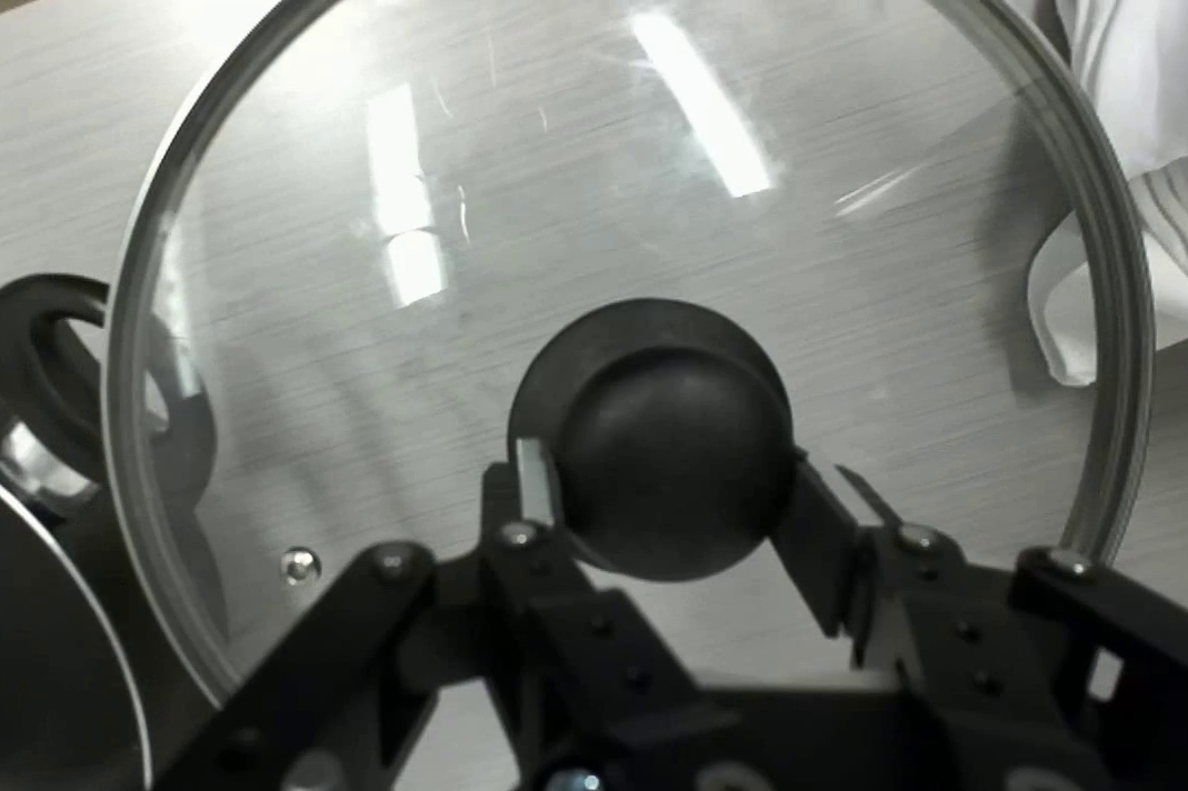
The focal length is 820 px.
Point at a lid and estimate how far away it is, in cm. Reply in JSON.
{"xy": [346, 357], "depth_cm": 33.6}
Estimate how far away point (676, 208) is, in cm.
31.9
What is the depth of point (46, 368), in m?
0.24
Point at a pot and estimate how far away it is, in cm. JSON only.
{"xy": [0, 687], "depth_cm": 37.1}
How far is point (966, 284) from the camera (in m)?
0.32
